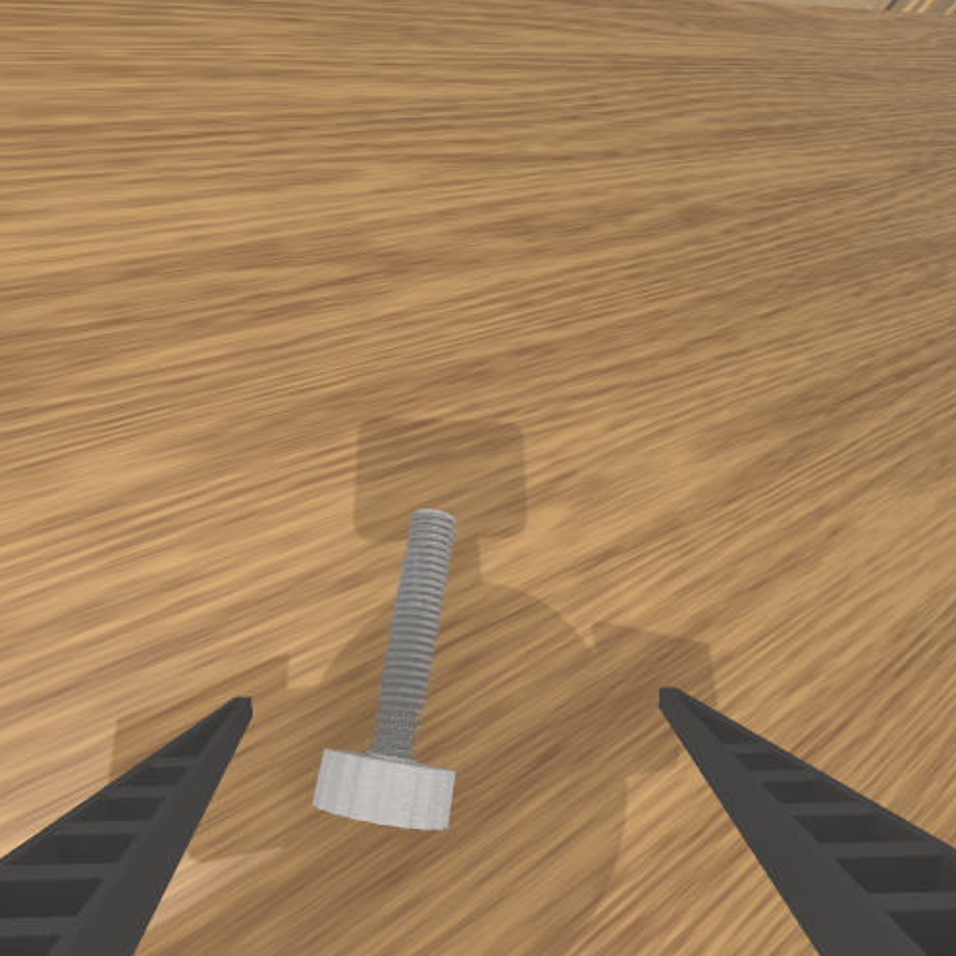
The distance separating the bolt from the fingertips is 0.8 inches.
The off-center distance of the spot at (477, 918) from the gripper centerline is 0.2 inches to the right.
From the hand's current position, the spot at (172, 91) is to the left.
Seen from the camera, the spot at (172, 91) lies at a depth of 7.1 inches.
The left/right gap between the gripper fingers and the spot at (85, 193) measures 4.1 inches to the left.
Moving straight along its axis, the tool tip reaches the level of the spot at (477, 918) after 0.4 inches.
